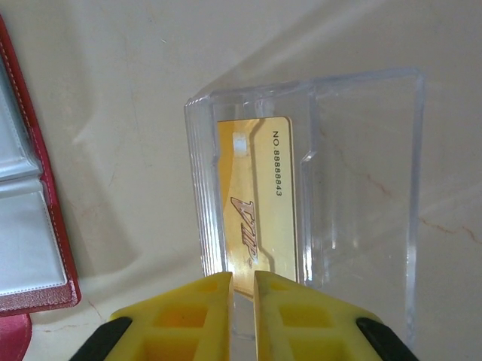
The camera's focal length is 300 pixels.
The gripper's remaining advance to be level with the card holder at (39, 281) is 4.7 centimeters.
In the wrist view, the vertical jog that puts the tool tip in line with the gold credit card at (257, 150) is 3.0 centimeters up.
The left/right displacement of the gold credit card relative to the tool tip is 0.5 centimeters right.
With respect to the gripper tips, the lateral displacement of the card holder at (39, 281) is 11.0 centimeters left.
Only counting the approach direction, the gold credit card is forward of the fingertip plane by 4.2 centimeters.
